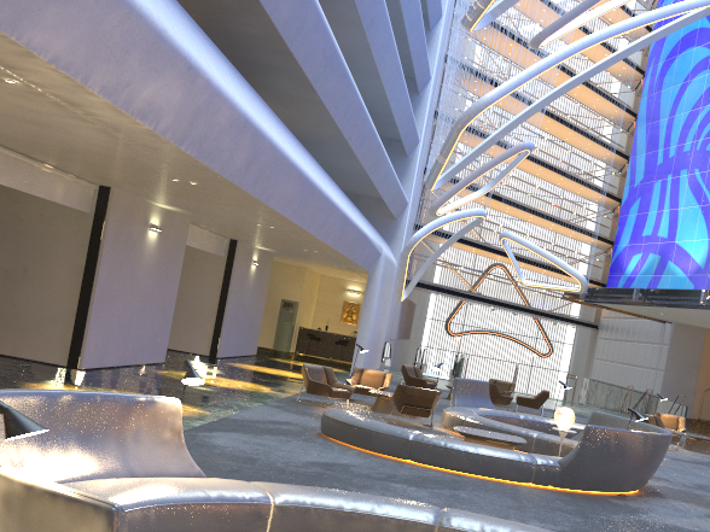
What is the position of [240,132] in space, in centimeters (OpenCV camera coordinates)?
(-149, -176, 1450)

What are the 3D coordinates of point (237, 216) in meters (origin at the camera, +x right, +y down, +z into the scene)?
(-2.36, -0.99, 22.12)

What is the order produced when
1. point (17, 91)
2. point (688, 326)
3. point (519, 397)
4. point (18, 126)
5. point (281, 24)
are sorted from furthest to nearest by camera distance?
point (688, 326)
point (519, 397)
point (281, 24)
point (18, 126)
point (17, 91)

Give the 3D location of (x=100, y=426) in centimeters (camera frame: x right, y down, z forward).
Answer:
(-187, 119, 805)

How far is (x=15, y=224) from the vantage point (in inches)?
810

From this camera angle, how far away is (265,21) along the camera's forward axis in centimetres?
1942

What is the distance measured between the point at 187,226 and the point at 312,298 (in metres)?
21.0

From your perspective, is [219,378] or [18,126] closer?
[18,126]

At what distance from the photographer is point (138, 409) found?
328 inches

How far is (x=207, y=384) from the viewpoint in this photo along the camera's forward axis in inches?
865

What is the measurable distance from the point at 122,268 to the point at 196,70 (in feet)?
34.1

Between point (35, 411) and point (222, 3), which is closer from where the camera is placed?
point (35, 411)

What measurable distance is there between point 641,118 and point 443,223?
490 inches

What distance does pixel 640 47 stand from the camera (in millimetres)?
30882

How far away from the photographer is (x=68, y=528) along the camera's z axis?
4.33 metres

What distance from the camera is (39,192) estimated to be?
18084mm

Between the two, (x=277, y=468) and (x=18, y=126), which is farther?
(x=18, y=126)

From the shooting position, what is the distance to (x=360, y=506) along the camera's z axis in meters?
8.56

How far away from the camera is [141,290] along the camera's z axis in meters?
23.0

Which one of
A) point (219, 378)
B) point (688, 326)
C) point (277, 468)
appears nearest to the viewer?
point (277, 468)

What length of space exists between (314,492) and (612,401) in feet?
164

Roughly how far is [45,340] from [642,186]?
29049 mm

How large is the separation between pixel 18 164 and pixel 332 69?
6.44 meters
